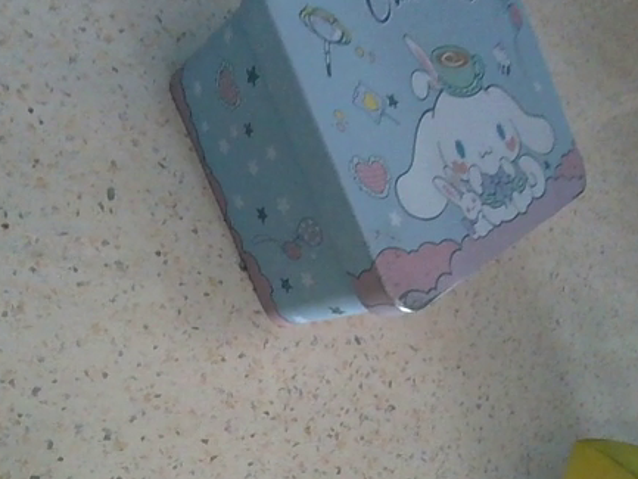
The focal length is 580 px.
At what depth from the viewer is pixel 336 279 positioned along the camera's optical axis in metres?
0.210

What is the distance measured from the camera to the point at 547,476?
35.7 cm

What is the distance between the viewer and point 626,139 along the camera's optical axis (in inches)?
21.96

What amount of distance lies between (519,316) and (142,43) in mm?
278

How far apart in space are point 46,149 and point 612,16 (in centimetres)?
59.2

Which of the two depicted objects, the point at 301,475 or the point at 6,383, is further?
the point at 301,475

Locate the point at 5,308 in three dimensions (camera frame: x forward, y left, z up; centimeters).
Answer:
(18.3, 10.5, -2.3)

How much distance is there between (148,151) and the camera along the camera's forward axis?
23.2cm

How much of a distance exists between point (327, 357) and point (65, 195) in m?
0.136

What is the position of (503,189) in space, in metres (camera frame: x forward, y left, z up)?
(0.254, -0.079, 0.021)

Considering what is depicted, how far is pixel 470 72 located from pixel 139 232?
0.516 feet

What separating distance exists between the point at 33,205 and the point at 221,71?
0.280 feet

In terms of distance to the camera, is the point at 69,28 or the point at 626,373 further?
the point at 626,373

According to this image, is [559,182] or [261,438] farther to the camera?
[559,182]

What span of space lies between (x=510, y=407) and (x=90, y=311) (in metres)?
0.257

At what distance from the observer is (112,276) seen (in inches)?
8.25

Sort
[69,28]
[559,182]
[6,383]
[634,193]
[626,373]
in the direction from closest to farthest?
[6,383] → [69,28] → [559,182] → [626,373] → [634,193]

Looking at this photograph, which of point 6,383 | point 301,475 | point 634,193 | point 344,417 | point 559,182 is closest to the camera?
point 6,383

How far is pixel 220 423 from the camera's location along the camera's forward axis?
0.225 m

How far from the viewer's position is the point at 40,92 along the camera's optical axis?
0.208 m

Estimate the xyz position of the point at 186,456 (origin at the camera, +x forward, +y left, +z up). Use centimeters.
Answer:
(21.2, 5.0, -8.2)

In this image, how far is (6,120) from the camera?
0.648 ft

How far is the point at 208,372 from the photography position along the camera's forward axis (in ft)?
0.743
